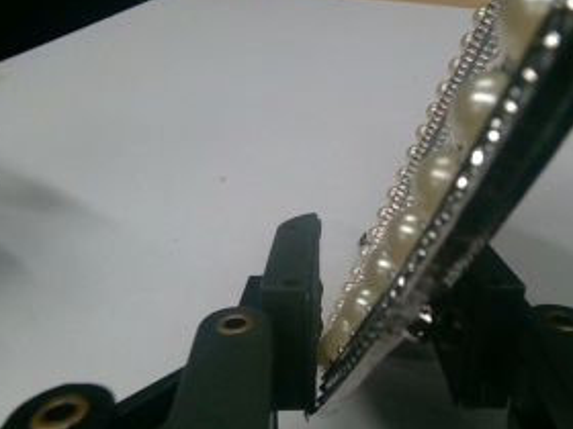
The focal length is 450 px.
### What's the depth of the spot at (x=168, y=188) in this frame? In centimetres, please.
Close to 23.1cm.

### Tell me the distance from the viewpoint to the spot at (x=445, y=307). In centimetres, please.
Around 7.9cm.

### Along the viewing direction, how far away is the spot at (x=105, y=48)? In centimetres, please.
I'd say 39.3cm.

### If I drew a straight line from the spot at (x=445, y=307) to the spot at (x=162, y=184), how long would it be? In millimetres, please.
Somewhere around 183mm.

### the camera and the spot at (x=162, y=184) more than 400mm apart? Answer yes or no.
no

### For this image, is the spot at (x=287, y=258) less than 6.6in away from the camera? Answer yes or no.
yes

